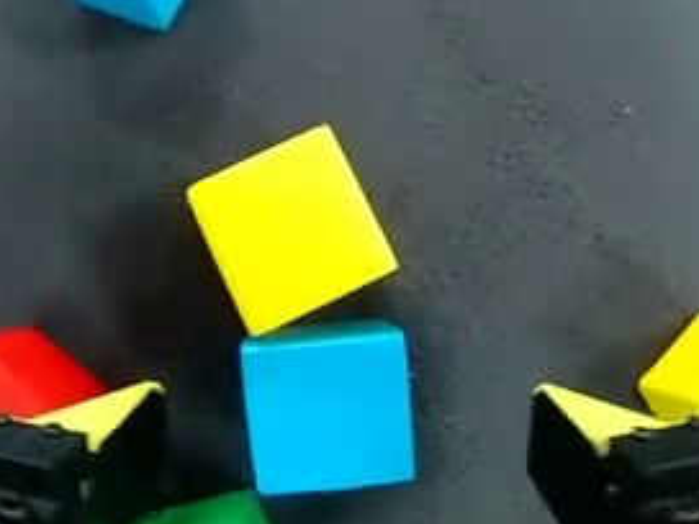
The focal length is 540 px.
The gripper's maximum opening is 6 cm. Is the yellow cube seen at 289,227 too wide to go between the fingers?
Options: No | Yes
Answer: No
For the yellow cube seen at 289,227 to reach the gripped blue cube seen at 330,386, which vertical direction in the image does it need to move?
Options: up | down
Answer: down
